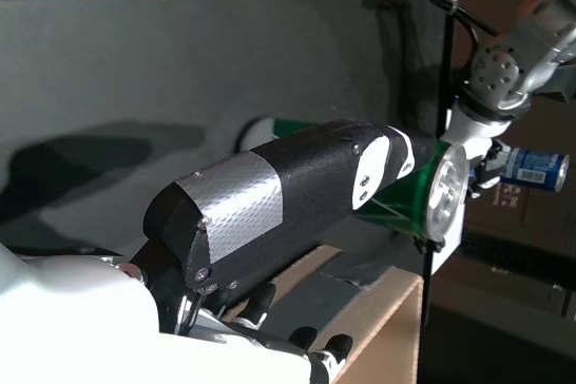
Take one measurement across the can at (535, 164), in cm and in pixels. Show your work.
True size ≈ 4.9 cm
Opposite edges: (532, 187), (538, 151)
Size in the image = √((538 - 532)² + (187 - 151)²) = 36 px
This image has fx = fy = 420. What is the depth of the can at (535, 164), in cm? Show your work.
Distance from the camera = focal length · true size / size in the image = 420 · 4.9 / 36 = 57.2 cm
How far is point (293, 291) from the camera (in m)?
0.312
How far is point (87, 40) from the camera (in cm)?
18.5
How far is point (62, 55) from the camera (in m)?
0.179
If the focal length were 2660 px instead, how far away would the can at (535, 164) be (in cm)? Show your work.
Distance from the camera = focal length · true size / size in the image = 2660 · 4.9 / 36 = 362.1 cm
